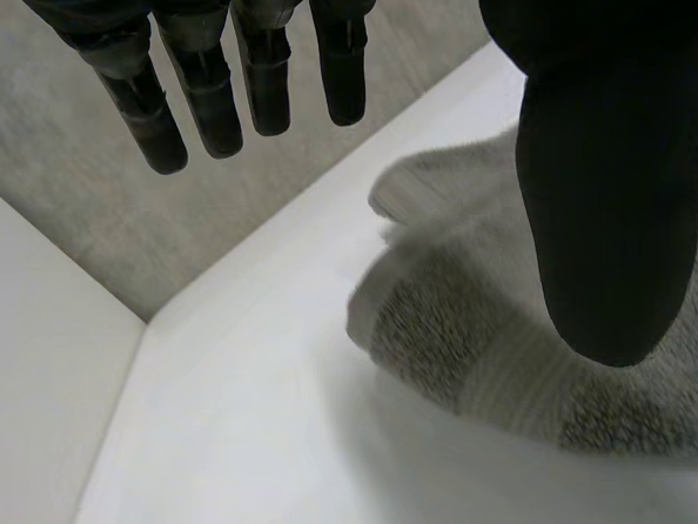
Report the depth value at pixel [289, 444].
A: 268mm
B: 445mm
A

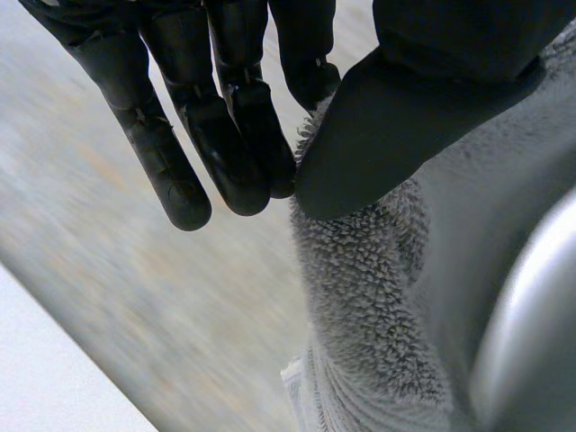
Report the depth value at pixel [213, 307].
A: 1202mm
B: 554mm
B

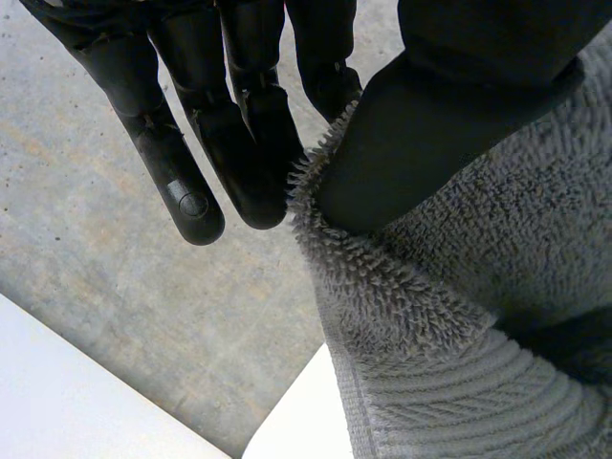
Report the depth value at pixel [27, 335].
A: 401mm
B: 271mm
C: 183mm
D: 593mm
D

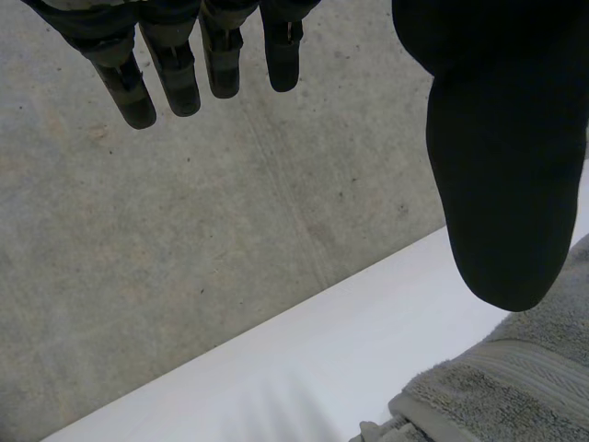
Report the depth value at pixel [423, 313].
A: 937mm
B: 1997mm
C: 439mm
C

